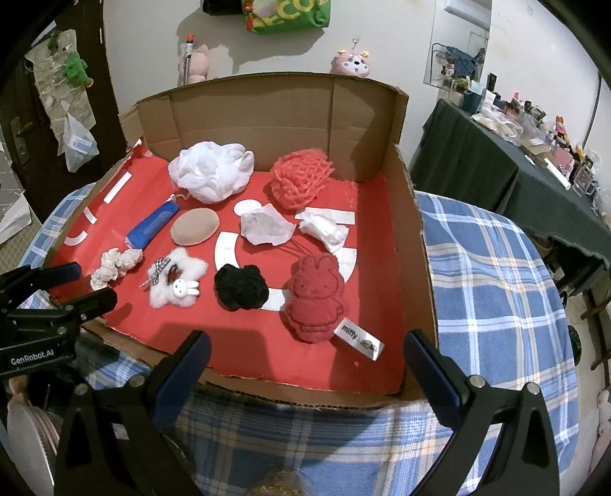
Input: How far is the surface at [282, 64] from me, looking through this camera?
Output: The camera is 763 mm from the surface at [282, 64].
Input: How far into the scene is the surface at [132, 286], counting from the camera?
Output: About 188 mm.
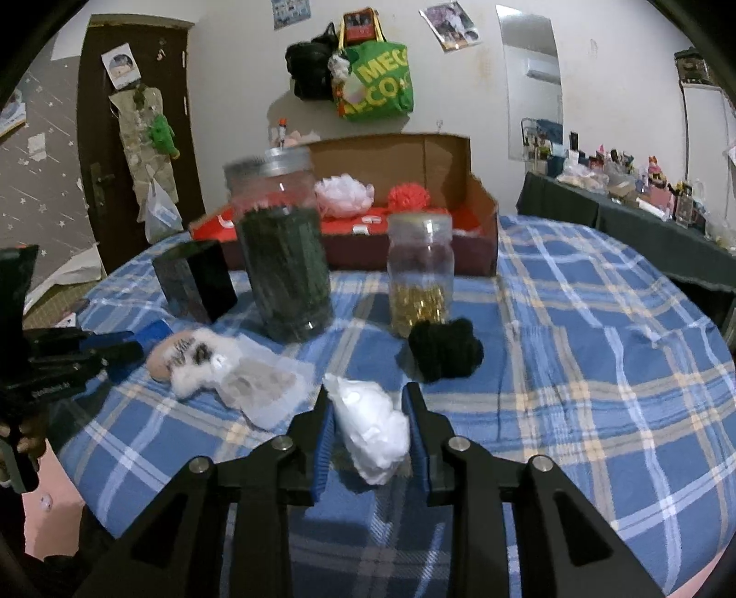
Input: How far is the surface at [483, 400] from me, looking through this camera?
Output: The camera is 141 mm from the surface at [483, 400].
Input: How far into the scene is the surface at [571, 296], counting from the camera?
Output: About 218 mm.
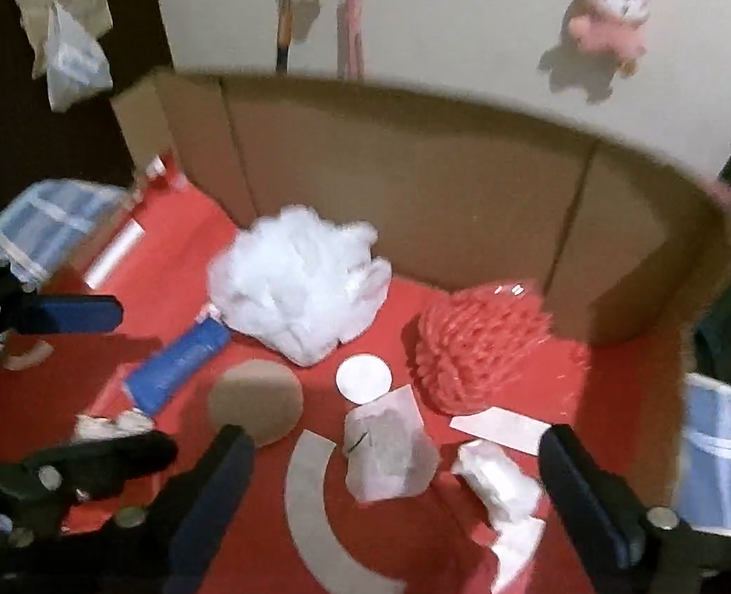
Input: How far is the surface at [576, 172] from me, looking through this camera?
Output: The camera is 174 mm from the surface at [576, 172].
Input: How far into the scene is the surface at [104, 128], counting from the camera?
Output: About 1173 mm.
